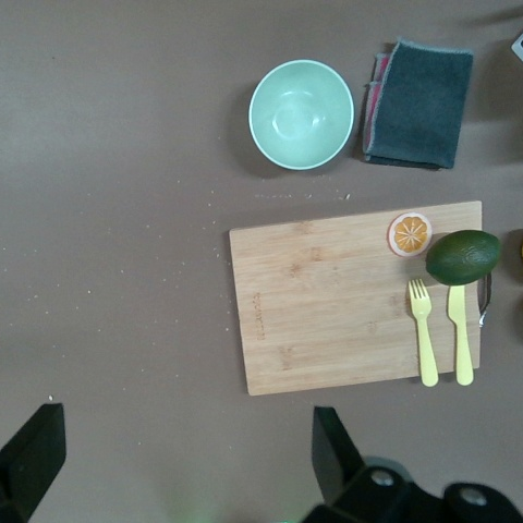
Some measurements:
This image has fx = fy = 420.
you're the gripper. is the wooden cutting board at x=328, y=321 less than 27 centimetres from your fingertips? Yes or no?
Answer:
No.
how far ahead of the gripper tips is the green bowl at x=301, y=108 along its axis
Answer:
37.3 centimetres.
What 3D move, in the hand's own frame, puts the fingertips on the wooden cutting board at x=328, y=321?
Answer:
16.1 centimetres right; 6.6 centimetres down; 40.0 centimetres forward.
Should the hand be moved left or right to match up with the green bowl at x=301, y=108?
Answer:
Right.
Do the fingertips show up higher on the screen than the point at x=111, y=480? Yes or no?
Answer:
Yes.
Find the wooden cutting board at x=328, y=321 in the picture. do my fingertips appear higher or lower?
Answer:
Lower.
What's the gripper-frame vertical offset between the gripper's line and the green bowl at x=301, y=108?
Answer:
20.6 centimetres up.
